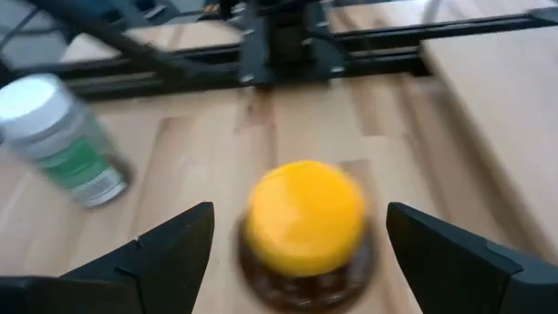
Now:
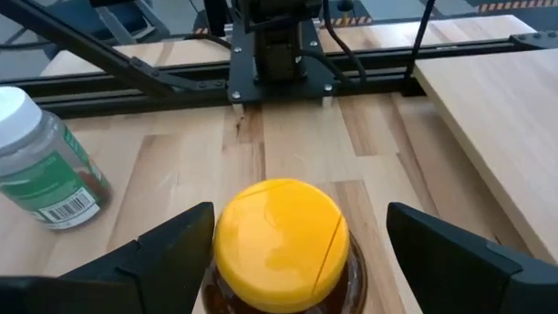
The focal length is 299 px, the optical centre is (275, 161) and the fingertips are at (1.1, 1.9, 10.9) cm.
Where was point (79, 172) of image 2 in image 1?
[104, 154]
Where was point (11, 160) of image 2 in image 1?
[46, 144]
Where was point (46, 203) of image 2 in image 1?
[78, 182]
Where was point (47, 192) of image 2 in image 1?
[78, 172]
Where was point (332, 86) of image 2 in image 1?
[341, 67]
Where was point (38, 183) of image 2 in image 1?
[70, 165]
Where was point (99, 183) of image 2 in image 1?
[122, 163]
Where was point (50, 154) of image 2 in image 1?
[79, 139]
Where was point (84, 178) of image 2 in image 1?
[108, 160]
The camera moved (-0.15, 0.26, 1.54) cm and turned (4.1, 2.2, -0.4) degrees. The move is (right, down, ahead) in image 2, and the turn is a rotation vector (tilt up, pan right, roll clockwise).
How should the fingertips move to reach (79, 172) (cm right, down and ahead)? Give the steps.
Same point in image 1: (104, 154)
Lens distortion: small
With the camera's turn undone = (104, 154) rotated by (-4.1, -2.2, 0.4) degrees = (88, 174)
Disparity in x = 88 - 79 = 9 px, too small to triangulate
Depth: about 24.3 cm
Right of the camera: about -16.1 cm
Down from the camera: about 0.9 cm
Offset = (right, down, depth) - fingertips = (-16.1, 0.9, 24.3) - (1.1, 1.9, 10.9) = (-17.2, -1.0, 13.4) cm
If I closed now, would that point be between the fingertips? no
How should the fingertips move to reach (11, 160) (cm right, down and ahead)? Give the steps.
Same point in image 1: (46, 144)
Lens distortion: small
With the camera's turn undone = (46, 144) rotated by (-4.1, -2.2, 0.4) degrees = (28, 164)
Disparity in x = 28 - 11 = 17 px
Pixels from centre = 28 - 275 = -247 px
Depth = (focal length * move right - pixels from centre * move ahead) / disparity = (299 * (-0.15) - (-247) * 1.54) / 17 = (-44.85 - (-380.38)) / 17 = 335.53 / 17 = 19.7 cm
Right of the camera: about -17.6 cm
Down from the camera: about -0.1 cm
Offset = (right, down, depth) - fingertips = (-17.6, -0.1, 19.7) - (1.1, 1.9, 10.9) = (-18.7, -2.0, 8.8) cm
If I closed now, would that point be between the fingertips? no
